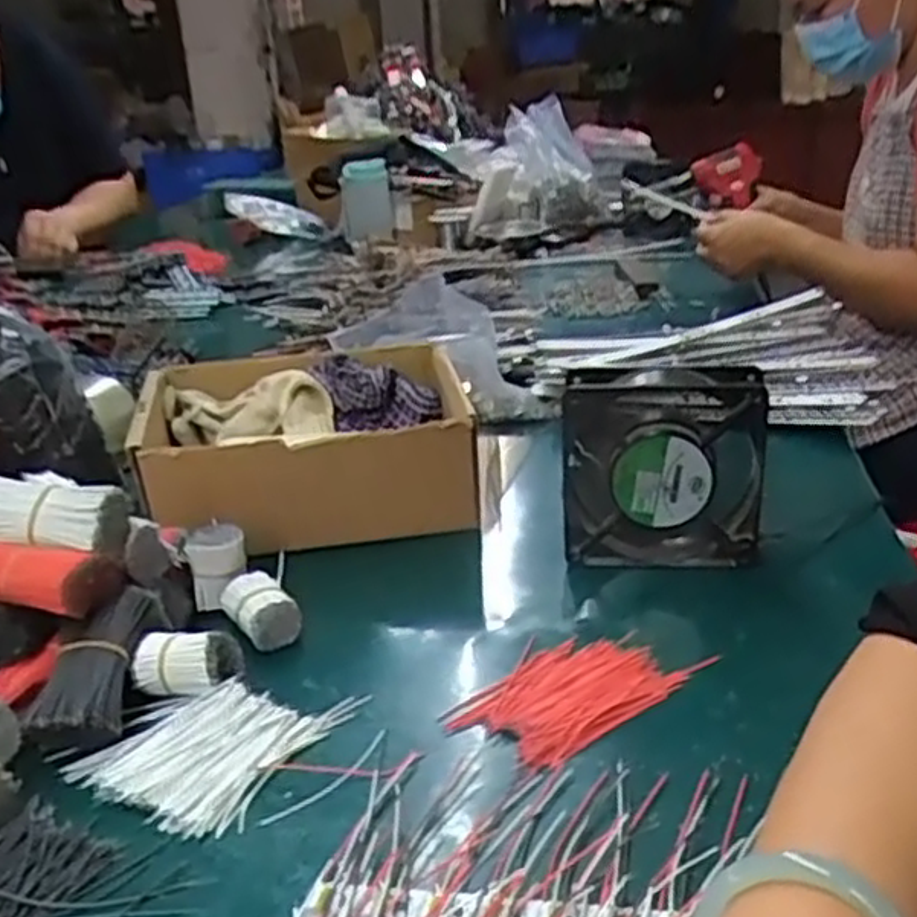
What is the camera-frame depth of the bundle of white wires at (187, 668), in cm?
50.4
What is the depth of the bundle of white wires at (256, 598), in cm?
56.1
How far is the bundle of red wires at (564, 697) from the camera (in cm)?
50.0
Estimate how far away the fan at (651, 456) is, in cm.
60.5
